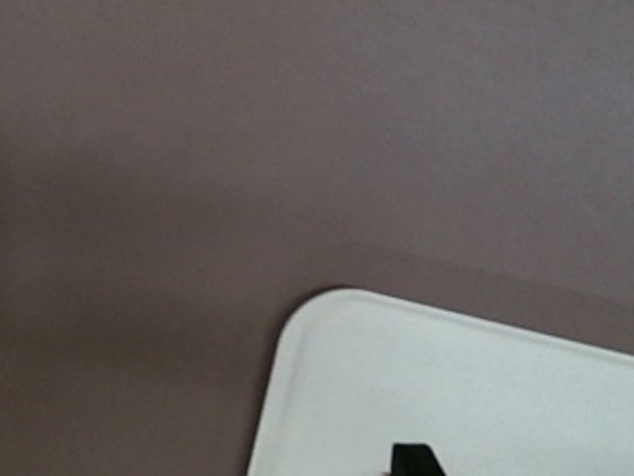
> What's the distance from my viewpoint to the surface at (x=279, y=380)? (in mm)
Around 372 mm
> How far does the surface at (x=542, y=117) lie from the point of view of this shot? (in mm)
Around 357 mm
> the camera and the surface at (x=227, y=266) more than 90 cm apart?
No
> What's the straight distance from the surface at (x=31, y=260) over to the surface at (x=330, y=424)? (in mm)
Around 165 mm
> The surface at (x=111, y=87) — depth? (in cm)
Around 35.7 cm
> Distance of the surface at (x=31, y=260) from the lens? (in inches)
Around 14.6 in
